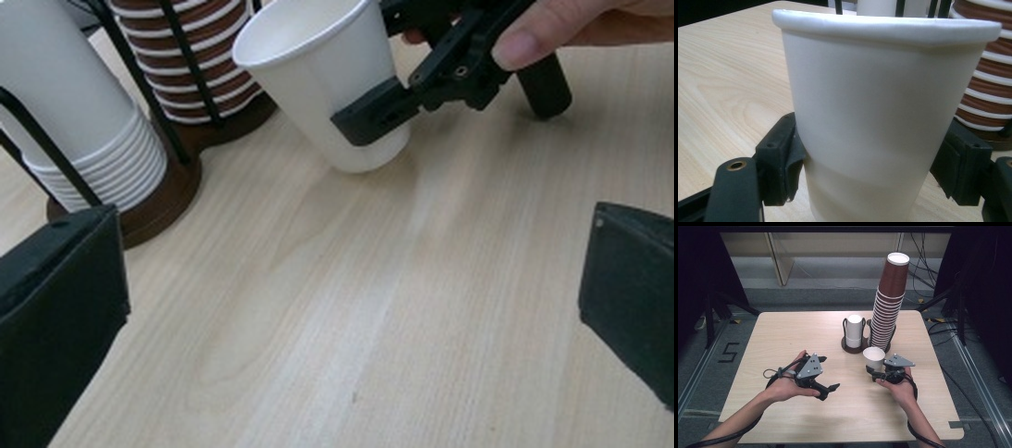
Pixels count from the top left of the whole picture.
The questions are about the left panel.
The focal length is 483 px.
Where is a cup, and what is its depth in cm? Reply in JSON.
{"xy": [322, 51], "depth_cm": 22.7}
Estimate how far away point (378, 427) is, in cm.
20.5
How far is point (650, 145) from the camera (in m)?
0.278
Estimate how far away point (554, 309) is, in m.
0.225
